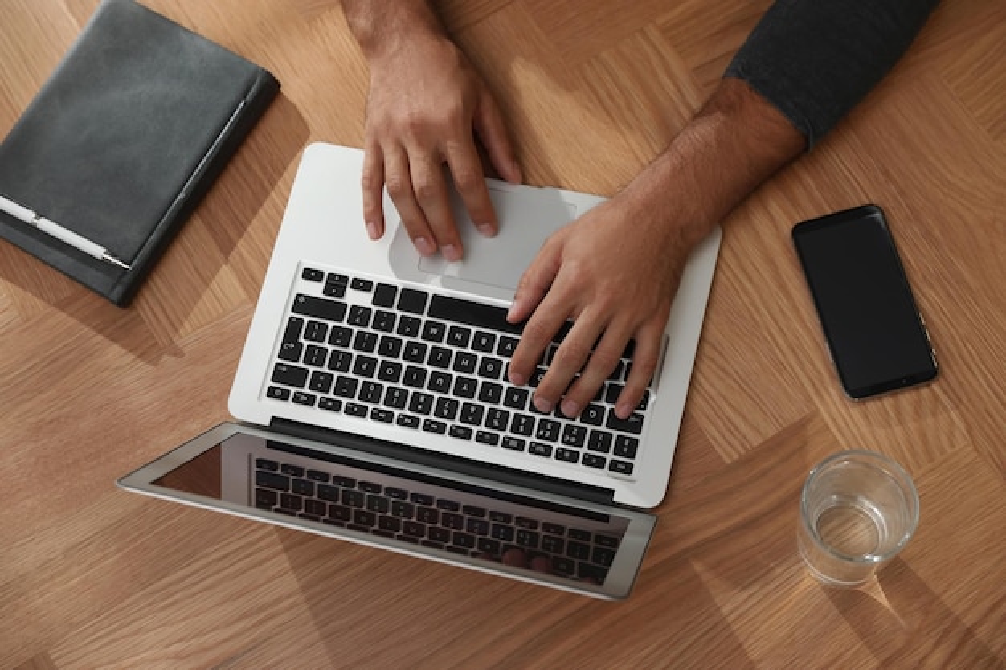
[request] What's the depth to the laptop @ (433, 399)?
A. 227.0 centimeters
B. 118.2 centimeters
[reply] B.
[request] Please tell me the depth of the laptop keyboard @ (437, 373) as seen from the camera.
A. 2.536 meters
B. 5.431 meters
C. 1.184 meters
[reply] C.
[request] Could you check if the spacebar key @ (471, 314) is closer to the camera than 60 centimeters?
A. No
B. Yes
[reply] A.
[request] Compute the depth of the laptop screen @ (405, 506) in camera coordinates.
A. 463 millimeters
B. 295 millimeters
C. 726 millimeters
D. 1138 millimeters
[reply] D.
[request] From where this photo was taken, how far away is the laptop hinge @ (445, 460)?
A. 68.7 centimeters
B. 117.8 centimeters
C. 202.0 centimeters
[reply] B.
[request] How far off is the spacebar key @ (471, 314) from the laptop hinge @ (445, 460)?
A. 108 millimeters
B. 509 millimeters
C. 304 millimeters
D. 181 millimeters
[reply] A.
